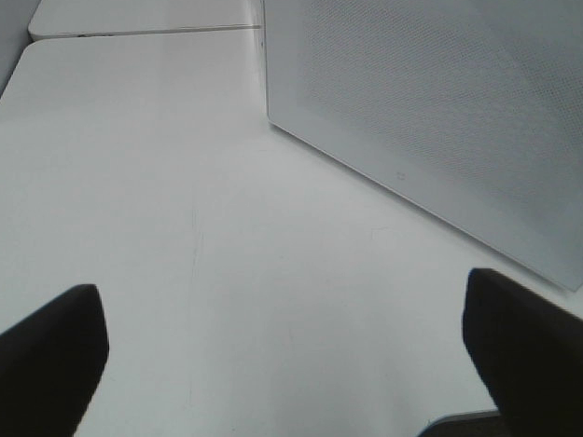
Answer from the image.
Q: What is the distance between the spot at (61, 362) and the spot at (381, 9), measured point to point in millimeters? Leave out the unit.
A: 316
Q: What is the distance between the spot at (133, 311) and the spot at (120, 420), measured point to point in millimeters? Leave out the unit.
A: 89
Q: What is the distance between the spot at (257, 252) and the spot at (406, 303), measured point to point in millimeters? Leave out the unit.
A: 144
